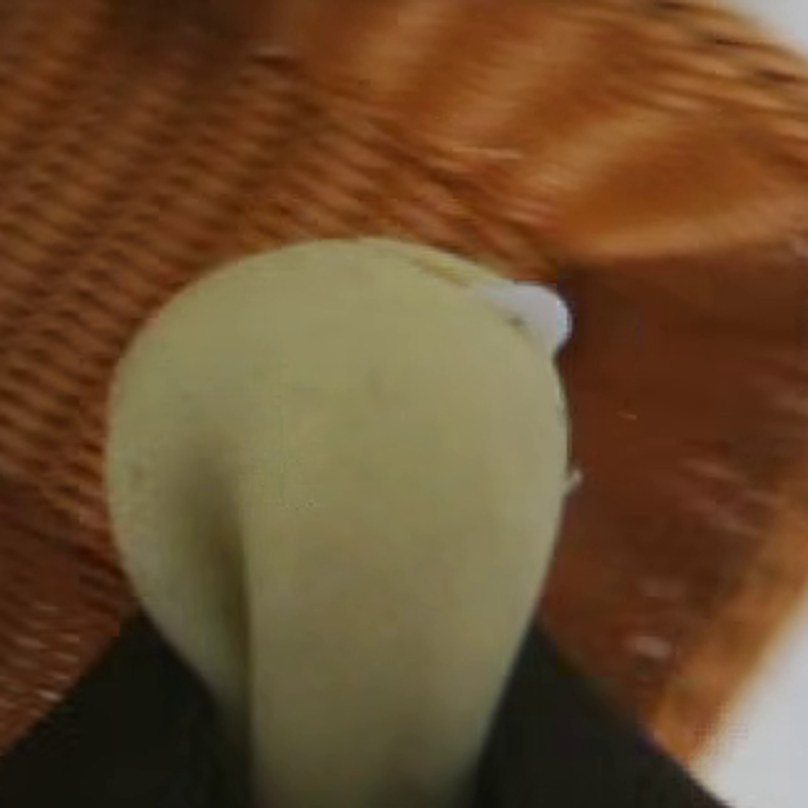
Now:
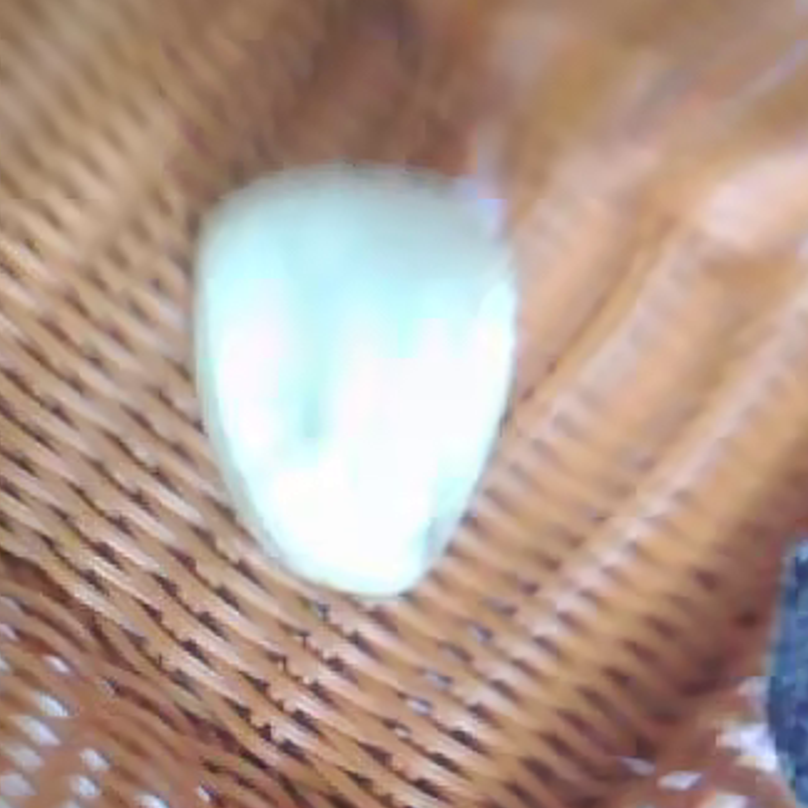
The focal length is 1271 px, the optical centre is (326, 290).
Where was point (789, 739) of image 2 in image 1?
on the gripper
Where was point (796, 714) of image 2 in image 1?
on the gripper
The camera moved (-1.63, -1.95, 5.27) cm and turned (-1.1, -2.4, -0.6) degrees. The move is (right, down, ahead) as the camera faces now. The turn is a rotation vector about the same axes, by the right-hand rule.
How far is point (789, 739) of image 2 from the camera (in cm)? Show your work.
In image 1: it moves with the camera, so can't triangulate
Depth ~ 11.9 cm
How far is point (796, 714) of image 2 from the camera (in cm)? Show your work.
In image 1: it moves with the camera, so can't triangulate
Depth ~ 11.8 cm
